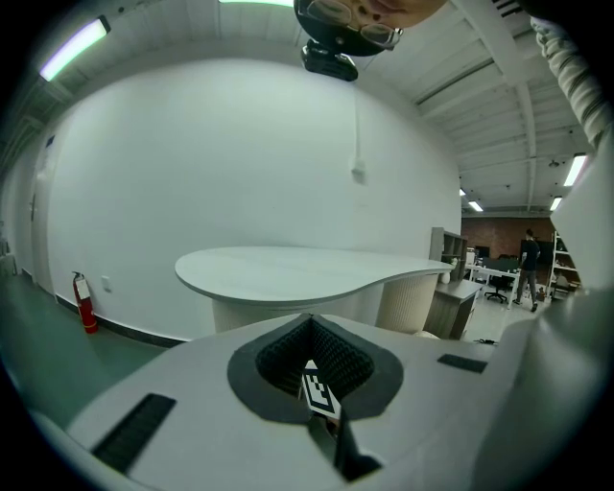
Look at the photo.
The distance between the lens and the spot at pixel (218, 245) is 0.683 metres.
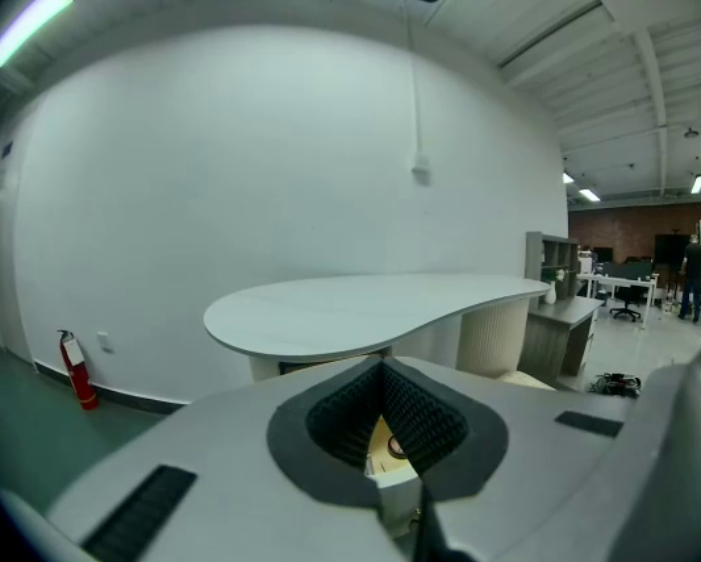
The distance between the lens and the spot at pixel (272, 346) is 0.262 metres.
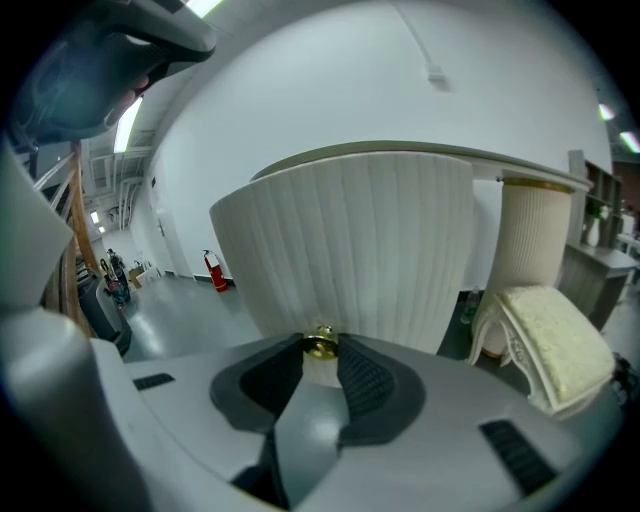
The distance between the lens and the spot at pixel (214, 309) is 1.211 metres.
